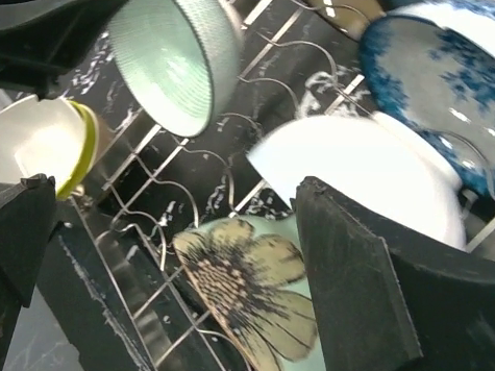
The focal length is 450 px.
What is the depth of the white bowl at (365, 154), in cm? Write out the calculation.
Actual size ~ 9.1 cm
Opposite edges: (263, 139), (455, 190)
Size in pixels = sqrt((455 - 263)**2 + (190 - 139)**2) = 199 px
Depth = focal length * actual size / size in pixels = 450 * 9.1 / 199 = 20.6 cm
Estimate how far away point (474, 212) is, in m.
0.28
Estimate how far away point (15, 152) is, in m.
0.47
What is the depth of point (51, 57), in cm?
30.3
